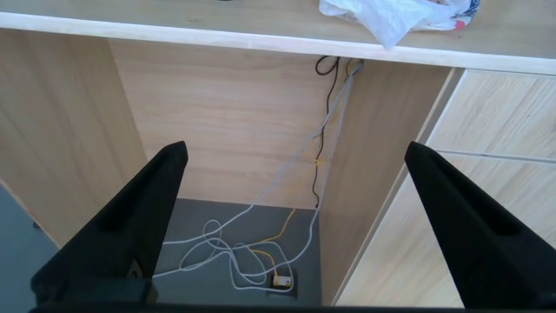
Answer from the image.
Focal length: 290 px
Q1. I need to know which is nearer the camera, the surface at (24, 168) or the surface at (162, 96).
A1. The surface at (24, 168) is closer to the camera.

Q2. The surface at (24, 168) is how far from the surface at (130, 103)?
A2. About 0.428 m.

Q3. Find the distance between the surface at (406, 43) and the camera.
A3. It's 0.347 m away.

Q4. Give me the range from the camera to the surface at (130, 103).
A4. Depth: 1.009 m.

